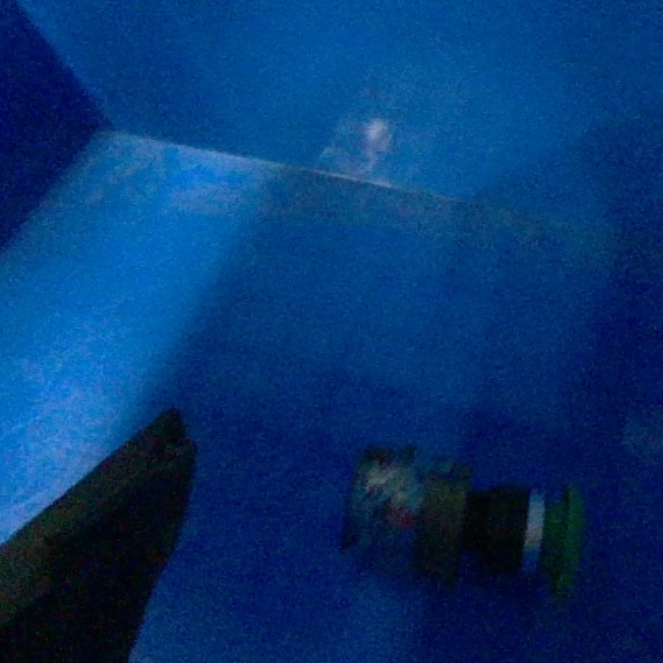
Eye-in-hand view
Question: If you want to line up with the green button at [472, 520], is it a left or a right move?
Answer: right

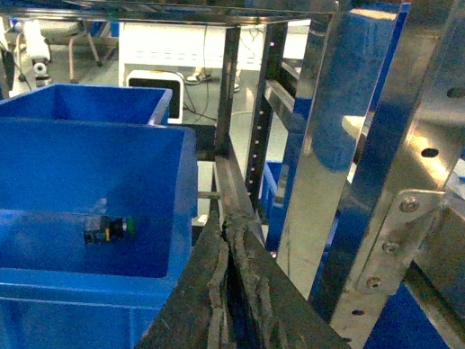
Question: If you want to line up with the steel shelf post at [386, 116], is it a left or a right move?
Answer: right

